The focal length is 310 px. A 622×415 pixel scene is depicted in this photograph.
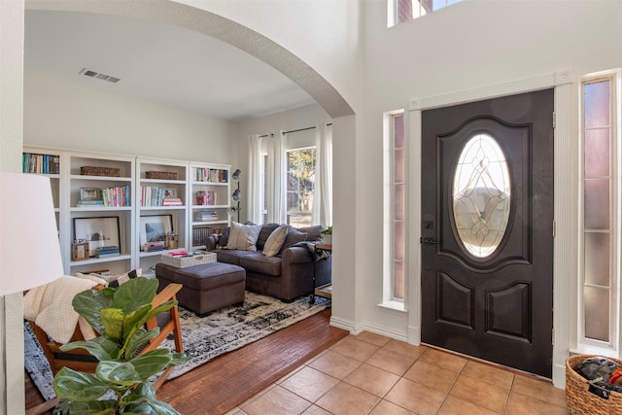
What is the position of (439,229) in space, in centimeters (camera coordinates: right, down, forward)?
(110, 19, 262)

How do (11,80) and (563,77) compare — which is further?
(563,77)

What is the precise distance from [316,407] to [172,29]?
134 inches

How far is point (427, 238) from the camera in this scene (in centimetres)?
268

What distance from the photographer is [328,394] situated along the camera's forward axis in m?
2.04

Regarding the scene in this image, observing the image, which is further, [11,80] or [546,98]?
[546,98]

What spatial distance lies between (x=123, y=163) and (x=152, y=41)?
2287 millimetres

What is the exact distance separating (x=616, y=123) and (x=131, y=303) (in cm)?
296

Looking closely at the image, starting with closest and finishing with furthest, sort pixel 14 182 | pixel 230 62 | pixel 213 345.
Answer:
1. pixel 14 182
2. pixel 213 345
3. pixel 230 62

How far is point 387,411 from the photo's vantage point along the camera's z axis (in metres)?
1.87

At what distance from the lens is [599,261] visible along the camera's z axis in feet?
6.93

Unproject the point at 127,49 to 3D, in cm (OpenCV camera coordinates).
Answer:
(-198, -171, 331)

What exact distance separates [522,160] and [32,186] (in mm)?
2766

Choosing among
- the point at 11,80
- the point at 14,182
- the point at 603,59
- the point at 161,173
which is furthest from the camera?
the point at 161,173

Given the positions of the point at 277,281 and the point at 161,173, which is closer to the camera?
the point at 277,281

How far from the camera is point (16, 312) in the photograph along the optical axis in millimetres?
1127

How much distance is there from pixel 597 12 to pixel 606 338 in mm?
2186

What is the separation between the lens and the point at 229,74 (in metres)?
3.97

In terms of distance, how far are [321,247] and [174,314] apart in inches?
72.2

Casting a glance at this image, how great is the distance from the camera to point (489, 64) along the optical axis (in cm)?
238

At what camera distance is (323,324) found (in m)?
3.18

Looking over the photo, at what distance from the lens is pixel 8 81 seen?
1.10 metres

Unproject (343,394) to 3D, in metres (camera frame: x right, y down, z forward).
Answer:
(0.22, 1.24, 2.04)
